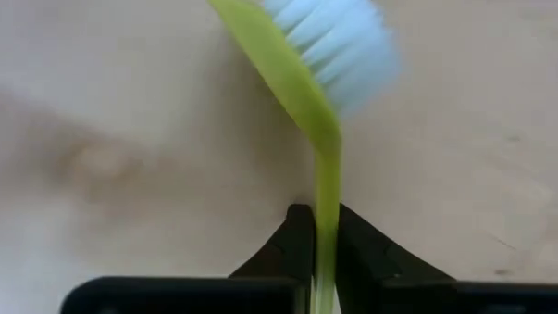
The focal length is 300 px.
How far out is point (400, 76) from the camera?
10.8 cm

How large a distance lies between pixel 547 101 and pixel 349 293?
0.390 feet

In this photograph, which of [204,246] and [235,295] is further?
[204,246]

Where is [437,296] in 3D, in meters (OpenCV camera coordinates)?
(0.019, 0.016, 0.034)

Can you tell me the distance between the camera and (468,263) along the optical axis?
0.13 metres

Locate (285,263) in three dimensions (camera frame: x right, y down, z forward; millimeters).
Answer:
(1, 22, 61)

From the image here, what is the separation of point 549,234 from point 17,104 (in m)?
0.21

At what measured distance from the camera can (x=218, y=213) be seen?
10.9 cm

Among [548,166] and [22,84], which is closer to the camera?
[22,84]

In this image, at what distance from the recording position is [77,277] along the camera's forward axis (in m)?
0.11

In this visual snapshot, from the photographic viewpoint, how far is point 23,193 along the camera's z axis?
0.332 feet

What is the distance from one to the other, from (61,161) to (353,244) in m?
0.10

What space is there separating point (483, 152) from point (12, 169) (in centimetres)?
17.1

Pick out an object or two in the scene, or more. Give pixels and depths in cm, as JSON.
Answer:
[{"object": "yellow-green dish brush", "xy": [309, 95], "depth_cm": 10.4}]

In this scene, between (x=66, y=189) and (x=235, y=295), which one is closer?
(x=235, y=295)

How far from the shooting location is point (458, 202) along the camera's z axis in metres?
0.12

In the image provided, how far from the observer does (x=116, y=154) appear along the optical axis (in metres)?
0.10

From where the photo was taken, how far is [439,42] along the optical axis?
0.11 m
